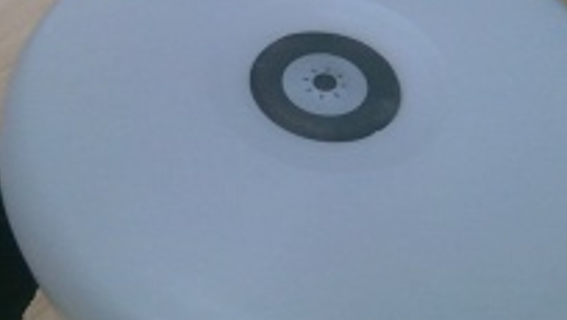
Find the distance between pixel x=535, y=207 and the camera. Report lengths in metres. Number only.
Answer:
0.056
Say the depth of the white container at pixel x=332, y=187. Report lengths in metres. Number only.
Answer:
0.055
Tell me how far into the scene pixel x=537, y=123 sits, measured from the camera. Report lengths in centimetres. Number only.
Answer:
6.2
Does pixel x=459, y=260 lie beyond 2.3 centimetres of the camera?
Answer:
Yes
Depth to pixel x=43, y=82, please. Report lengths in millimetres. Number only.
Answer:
60
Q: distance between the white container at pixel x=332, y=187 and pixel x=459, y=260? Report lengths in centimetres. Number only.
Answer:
1.2
